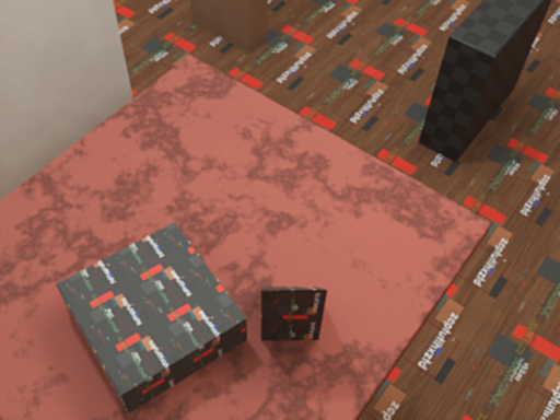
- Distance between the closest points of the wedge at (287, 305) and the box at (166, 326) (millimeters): 17 mm
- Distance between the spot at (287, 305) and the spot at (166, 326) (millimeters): 145 mm
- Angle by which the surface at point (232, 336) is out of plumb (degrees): 0 degrees
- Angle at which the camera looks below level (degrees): 53 degrees
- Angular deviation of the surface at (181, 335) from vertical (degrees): 90 degrees
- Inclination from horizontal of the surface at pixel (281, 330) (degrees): 90 degrees
